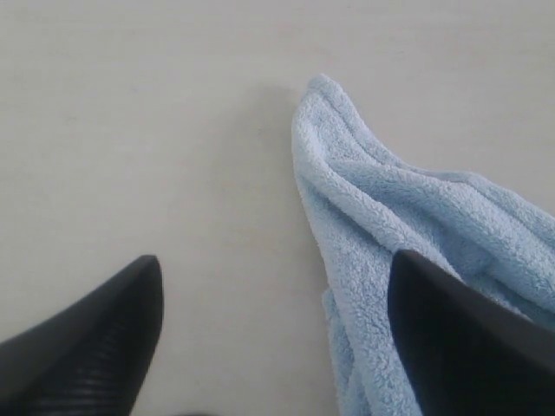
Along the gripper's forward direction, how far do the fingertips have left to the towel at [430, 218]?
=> Ignoring sideways offset, the towel at [430, 218] is ahead of the fingertips along the gripper's axis by 161mm.
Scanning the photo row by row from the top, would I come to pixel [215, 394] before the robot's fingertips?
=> No.
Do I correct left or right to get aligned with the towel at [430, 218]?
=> In the photo, the towel at [430, 218] is found to the right of the gripper.
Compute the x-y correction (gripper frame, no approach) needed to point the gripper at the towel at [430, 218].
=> To center the towel at [430, 218] on the tool axis, the gripper moves 102mm right and 48mm down.
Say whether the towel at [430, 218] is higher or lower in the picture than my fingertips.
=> The towel at [430, 218] is higher in the picture.
